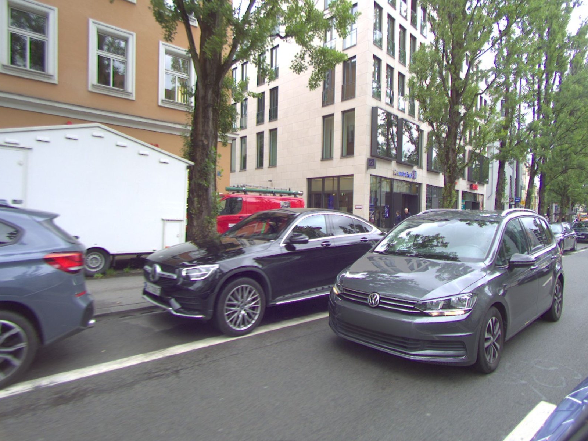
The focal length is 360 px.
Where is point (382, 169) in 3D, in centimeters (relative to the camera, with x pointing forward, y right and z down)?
(2537, 613, -336)

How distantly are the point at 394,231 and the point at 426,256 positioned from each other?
1.10 meters

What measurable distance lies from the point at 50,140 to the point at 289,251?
5.40 m

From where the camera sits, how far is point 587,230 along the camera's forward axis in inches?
958

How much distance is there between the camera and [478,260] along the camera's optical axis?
3.92 meters

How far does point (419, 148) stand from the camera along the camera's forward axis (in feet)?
94.9

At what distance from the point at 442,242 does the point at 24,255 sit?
5209 millimetres

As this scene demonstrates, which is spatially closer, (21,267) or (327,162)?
(21,267)

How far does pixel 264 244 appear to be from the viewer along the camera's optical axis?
4977 millimetres

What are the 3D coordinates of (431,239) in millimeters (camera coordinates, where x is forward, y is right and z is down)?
(5839, 2178, 282)

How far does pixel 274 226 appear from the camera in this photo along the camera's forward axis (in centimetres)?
693

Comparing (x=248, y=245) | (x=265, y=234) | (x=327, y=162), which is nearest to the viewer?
(x=248, y=245)

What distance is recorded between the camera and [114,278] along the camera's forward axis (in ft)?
24.4

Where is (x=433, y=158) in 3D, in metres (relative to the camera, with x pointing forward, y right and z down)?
(31.16, 11.85, -5.05)

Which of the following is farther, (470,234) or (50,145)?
(50,145)

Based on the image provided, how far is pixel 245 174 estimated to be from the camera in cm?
3414

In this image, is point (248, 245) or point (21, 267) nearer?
point (21, 267)

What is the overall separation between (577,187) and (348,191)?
3042 cm

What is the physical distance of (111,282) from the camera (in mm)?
7166

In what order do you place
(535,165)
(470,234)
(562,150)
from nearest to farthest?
1. (470,234)
2. (535,165)
3. (562,150)

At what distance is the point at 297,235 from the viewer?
205 inches

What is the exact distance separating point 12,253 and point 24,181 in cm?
450

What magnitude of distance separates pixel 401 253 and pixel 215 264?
7.49 ft
